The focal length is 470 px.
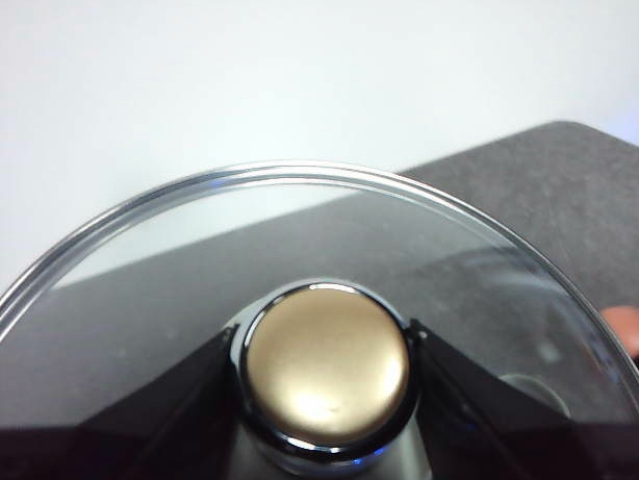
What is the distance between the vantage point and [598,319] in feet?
0.56

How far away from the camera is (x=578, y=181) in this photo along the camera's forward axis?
882 millimetres

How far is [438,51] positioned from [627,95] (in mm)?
622

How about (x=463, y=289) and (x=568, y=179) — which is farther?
(x=568, y=179)

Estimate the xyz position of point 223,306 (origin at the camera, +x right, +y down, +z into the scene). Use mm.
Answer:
(-139, 96, 682)

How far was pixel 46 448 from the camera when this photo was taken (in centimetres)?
5.5

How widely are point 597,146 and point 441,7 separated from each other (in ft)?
1.50

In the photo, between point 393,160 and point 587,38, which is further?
point 587,38

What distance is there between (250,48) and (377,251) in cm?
36.1

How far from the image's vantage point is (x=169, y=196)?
0.617ft

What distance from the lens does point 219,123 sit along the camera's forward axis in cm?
72.7

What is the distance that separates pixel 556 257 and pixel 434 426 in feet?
2.29

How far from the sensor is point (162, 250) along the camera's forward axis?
0.80m

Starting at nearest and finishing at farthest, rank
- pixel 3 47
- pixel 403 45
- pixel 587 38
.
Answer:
pixel 3 47
pixel 403 45
pixel 587 38

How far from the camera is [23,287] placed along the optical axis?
0.541ft

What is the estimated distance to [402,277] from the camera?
698 mm

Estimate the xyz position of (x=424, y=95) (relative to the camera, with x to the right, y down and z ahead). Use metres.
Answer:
(0.195, -0.270, 0.882)
